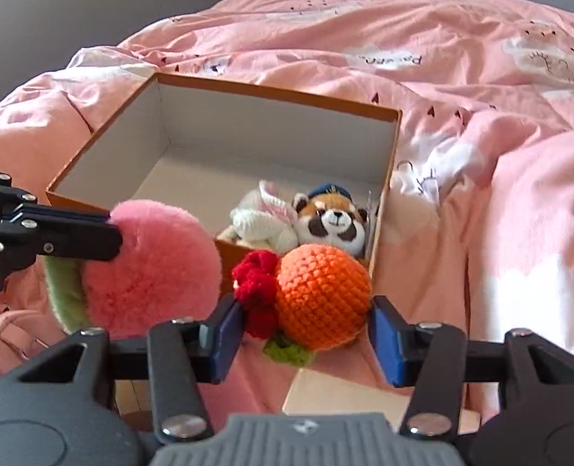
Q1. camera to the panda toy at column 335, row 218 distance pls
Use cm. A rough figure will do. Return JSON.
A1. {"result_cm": 38}

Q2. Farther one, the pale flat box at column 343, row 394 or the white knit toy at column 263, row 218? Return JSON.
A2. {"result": "white knit toy"}

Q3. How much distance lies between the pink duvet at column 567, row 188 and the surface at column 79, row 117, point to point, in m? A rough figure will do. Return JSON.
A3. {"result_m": 0.60}

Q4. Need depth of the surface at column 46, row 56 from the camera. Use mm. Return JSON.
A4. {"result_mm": 1330}

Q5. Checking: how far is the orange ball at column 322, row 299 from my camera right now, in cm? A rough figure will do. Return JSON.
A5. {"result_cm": 13}

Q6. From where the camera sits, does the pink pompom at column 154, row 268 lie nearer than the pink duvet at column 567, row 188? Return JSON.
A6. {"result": true}

